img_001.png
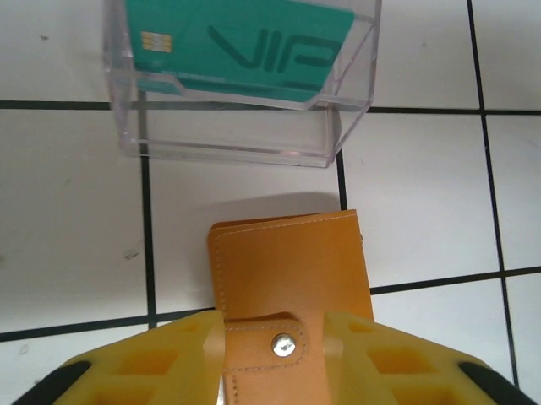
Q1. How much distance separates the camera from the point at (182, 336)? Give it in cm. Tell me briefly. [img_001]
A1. Close to 7.4 cm.

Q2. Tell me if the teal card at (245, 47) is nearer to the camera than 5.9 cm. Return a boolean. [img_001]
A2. false

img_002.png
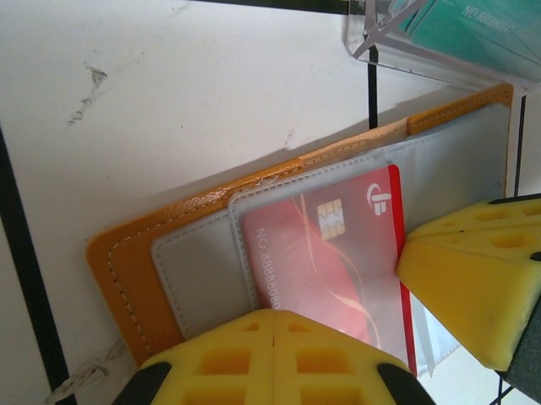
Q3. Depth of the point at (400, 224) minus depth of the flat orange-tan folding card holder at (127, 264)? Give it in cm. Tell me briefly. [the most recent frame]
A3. Something like 3.5 cm.

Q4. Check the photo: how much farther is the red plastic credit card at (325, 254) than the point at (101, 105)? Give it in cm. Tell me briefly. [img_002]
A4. Approximately 2.9 cm.

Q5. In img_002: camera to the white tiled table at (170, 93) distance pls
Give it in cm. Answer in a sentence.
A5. I'd estimate 7.6 cm.

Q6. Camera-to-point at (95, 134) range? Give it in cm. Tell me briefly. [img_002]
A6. Maybe 7.0 cm.

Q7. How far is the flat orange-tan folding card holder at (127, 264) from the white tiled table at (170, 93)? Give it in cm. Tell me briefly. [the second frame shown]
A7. Close to 4.0 cm.

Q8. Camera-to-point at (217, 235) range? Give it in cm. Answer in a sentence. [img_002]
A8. The camera is 8.4 cm from the point at (217, 235).

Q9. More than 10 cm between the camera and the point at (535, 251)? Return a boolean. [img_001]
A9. true

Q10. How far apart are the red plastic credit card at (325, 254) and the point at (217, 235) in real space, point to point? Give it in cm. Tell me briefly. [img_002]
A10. Just about 3.3 cm.

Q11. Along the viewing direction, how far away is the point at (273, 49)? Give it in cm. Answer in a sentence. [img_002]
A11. The point at (273, 49) sits about 8.7 cm away.

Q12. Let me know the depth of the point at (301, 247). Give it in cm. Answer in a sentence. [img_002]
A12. The camera is 9.4 cm from the point at (301, 247).

